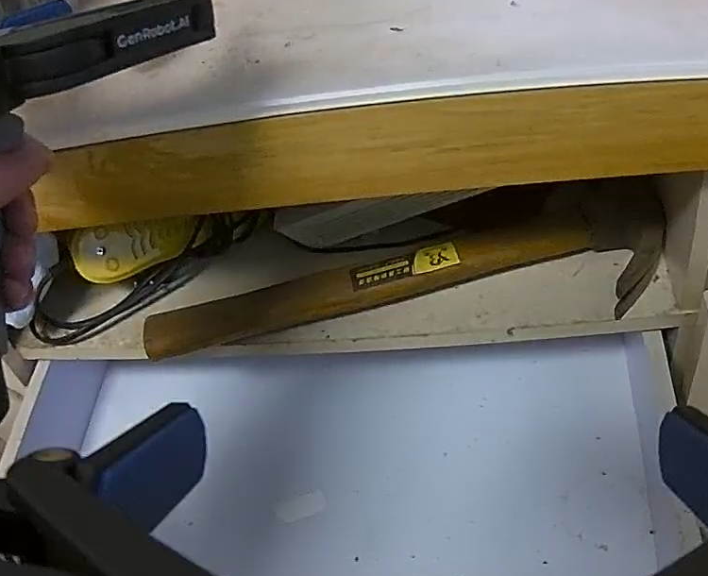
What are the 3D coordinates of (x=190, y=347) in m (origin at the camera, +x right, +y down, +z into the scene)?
(-0.100, 0.037, 0.418)

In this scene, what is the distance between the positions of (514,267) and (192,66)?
0.223 metres

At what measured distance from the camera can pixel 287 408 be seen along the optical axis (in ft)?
1.620

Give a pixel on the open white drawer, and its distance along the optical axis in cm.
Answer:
[435,455], 44.3 cm

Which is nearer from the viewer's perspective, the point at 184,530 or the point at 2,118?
the point at 2,118

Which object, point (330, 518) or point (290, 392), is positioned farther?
point (290, 392)

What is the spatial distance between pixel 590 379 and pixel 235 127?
0.296 m

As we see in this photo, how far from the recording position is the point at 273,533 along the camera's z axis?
43.0cm

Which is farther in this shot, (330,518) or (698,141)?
(330,518)

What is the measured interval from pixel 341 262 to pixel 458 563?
20.3 centimetres

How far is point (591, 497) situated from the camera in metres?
0.398

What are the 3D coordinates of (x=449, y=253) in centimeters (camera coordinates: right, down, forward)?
(5.6, -2.0, 40.7)

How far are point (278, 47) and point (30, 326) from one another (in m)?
0.280

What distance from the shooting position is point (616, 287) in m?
0.371

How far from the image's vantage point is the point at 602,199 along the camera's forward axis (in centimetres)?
41.3

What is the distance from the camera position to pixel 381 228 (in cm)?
44.3

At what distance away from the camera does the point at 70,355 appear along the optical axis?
46.0cm

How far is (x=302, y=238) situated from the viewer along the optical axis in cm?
45.6
